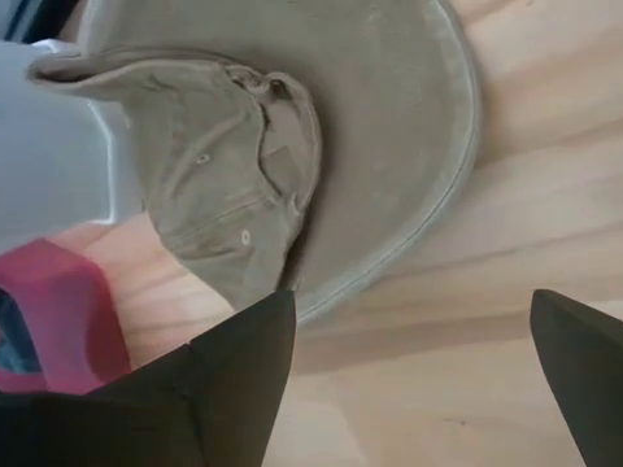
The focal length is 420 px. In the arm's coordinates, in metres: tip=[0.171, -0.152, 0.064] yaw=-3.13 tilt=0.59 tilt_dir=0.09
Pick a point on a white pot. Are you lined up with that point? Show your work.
White pot: at (24, 156)
Where the gripper would land: (510, 218)
Offset right in the image: about -0.241 m
Offset up in the image: about 0.012 m
Image right, in the arm's axes = (cos(yaw), sin(yaw)) = (cos(-3.13), sin(-3.13)) = (-1.000, -0.012)
Image up, in the arm's axes = (-sin(yaw), cos(yaw)) = (0.012, -1.000)
Move = offset right * image right + offset up * image up = -0.241 * (-1.000, -0.012) + 0.012 * (0.012, -1.000) = (0.241, -0.009) m
New position = tip + move = (0.171, -0.152) + (0.241, -0.009) = (0.412, -0.161) m
Distance to move = sqrt(0.241^2 + (-0.009)^2) = 0.241 m
Lined up (within 0.02 m)? 0.241 >= 0.02, so no
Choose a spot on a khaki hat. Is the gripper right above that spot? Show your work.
Khaki hat: at (291, 144)
Where the gripper would land: (510, 218)
Offset right in the image: about -0.105 m
Offset up in the image: about 0.021 m
Image right, in the arm's axes = (cos(yaw), sin(yaw)) = (cos(-3.13), sin(-3.13)) = (-1.000, -0.012)
Image up, in the arm's axes = (-sin(yaw), cos(yaw)) = (0.012, -1.000)
Move = offset right * image right + offset up * image up = -0.105 * (-1.000, -0.012) + 0.021 * (0.012, -1.000) = (0.105, -0.020) m
New position = tip + move = (0.171, -0.152) + (0.105, -0.020) = (0.276, -0.172) m
Distance to move = sqrt(0.105^2 + (-0.020)^2) = 0.107 m
Lined up (within 0.02 m)? 0.107 >= 0.02, so no
